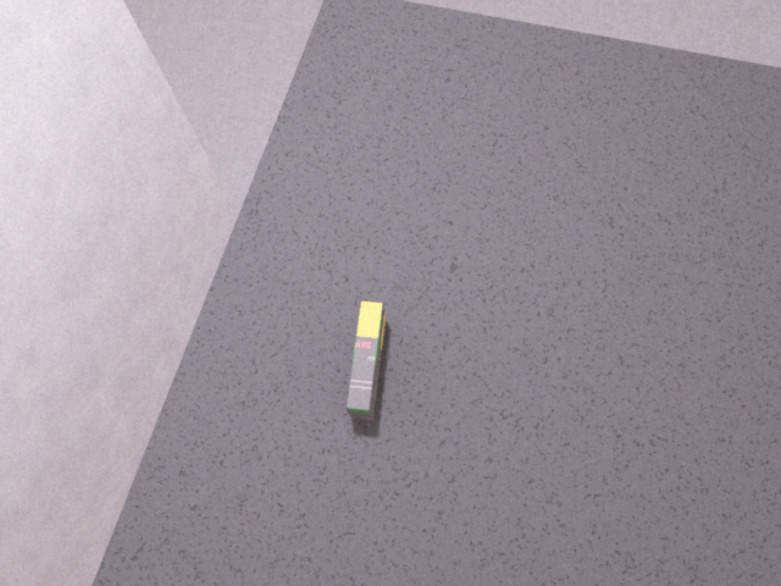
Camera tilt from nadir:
21 degrees
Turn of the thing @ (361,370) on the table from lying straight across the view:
83 degrees
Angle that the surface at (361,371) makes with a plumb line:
90 degrees
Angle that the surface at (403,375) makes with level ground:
0 degrees
